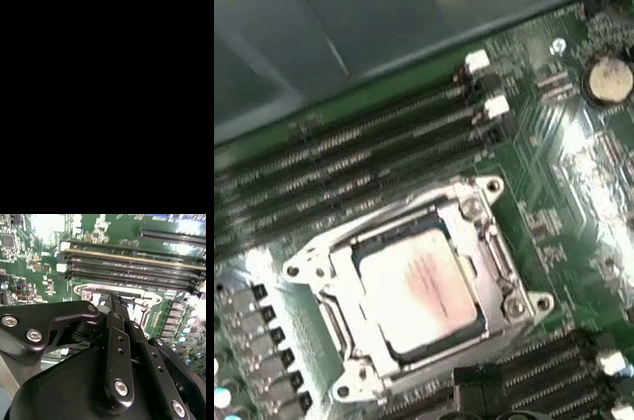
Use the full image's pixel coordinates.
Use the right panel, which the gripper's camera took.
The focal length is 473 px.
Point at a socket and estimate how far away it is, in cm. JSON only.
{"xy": [515, 293], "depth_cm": 20.1}
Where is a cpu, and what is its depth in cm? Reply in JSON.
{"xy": [415, 288], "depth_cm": 19.7}
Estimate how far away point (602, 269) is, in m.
0.208
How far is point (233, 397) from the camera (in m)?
0.195
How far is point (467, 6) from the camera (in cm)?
17.7
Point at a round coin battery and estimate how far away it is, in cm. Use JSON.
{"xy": [609, 81], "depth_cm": 20.6}
